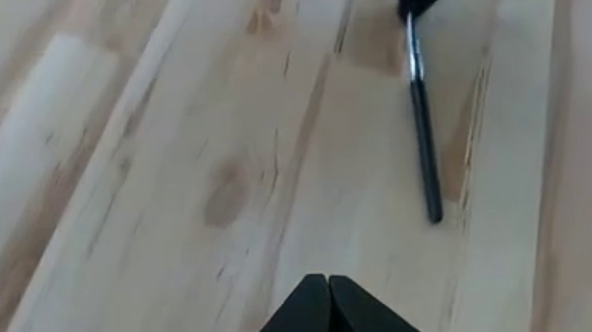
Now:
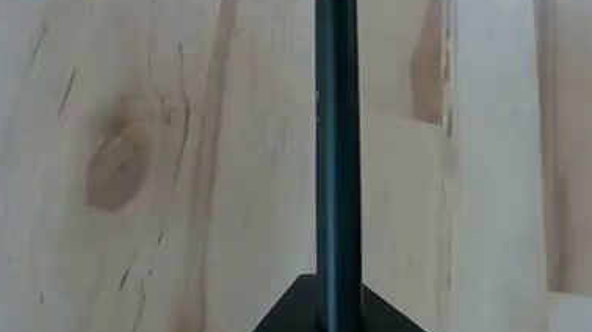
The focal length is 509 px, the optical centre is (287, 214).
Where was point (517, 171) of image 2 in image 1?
[515, 244]
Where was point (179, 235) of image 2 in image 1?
[260, 251]
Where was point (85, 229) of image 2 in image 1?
[200, 237]
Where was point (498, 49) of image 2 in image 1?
[512, 153]
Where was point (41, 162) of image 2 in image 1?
[179, 191]
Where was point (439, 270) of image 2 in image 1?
[443, 306]
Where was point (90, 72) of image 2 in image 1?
[217, 138]
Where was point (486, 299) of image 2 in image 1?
out of view
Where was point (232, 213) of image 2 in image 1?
[297, 242]
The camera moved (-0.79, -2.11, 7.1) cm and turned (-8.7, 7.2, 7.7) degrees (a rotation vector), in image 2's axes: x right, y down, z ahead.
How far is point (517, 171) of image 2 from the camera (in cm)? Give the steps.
In image 1: (515, 244)
Lens distortion: small
Without the rotation = (515, 244) rotated by (8.7, -7.2, -7.7) degrees = (440, 142)
Parallax in x = 440 - 517 = -77 px
Pixels from centre = 440 - 287 = 153 px
Depth = (focal length * move right - pixels from centre * move ahead) / parallax = (509 * (-0.79) - 153 * 7.1) / (-77) = (-402.11 - 1086.3) / (-77) = -1488.41 / (-77) = 19.3 cm
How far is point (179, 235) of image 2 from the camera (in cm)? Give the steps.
In image 1: (260, 251)
Lens distortion: small
Without the rotation = (260, 251) rotated by (8.7, -7.2, -7.7) degrees = (195, 181)
Parallax in y = 181 - 235 = -54 px
Pixels from centre = 181 - 214 = -33 px
Depth = (focal length * move down - pixels from centre * move ahead) / parallax = (509 * (-2.11) - (-33) * 7.1) / (-54) = (-1073.99 - (-234.3)) / (-54) = -839.69 / (-54) = 15.5 cm
